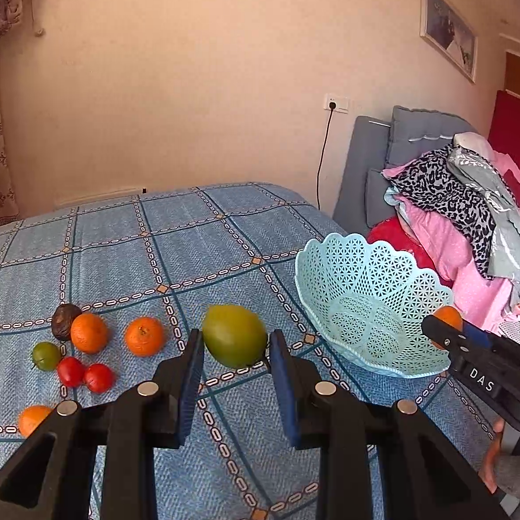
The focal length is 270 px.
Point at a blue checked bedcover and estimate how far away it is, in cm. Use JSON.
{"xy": [158, 246], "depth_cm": 38.0}
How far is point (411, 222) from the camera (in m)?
1.16
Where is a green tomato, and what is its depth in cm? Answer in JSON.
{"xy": [46, 356], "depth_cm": 20.4}
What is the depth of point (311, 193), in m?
1.49
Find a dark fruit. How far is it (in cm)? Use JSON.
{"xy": [65, 321], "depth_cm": 23.8}
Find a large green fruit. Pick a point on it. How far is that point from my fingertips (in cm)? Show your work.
Where the fingertips would meet: at (233, 341), depth ~ 13.1 cm
Large green fruit: at (234, 334), depth ~ 11.0 cm
Forward = object depth - fingertip depth = 11.0 - 13.1 = -2.1 cm
Right of the fingertips ~ 0.0 cm
Down from the fingertips ~ -0.8 cm
Total distance = sqrt(forward**2 + right**2 + down**2) = sqrt((-2.1)**2 + 0.0**2 + (-0.8)**2) = 2.2 cm
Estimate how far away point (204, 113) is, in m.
1.01
